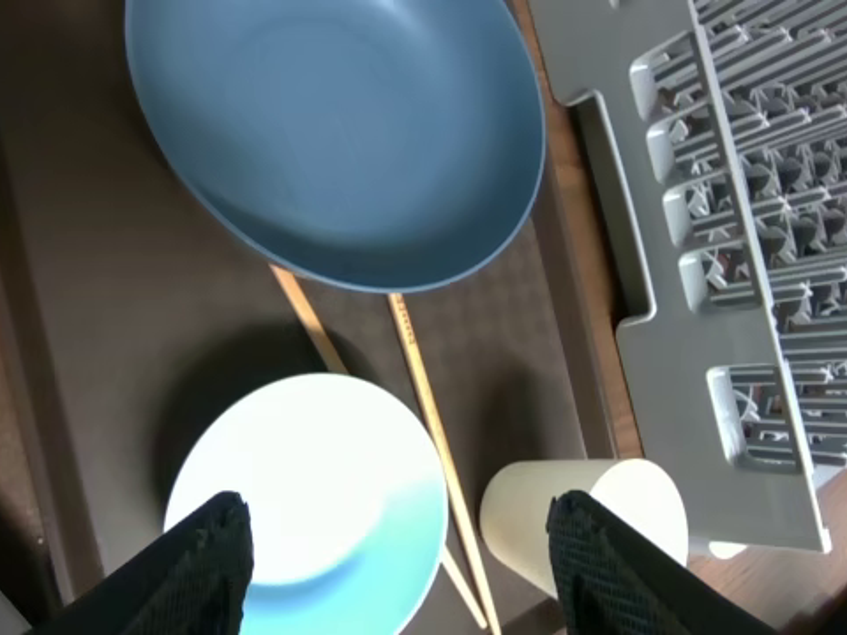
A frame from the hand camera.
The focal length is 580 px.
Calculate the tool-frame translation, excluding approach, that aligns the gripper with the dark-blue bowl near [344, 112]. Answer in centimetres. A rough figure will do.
3 cm to the left / 4 cm up
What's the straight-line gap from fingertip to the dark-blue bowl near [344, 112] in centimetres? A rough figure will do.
25 cm
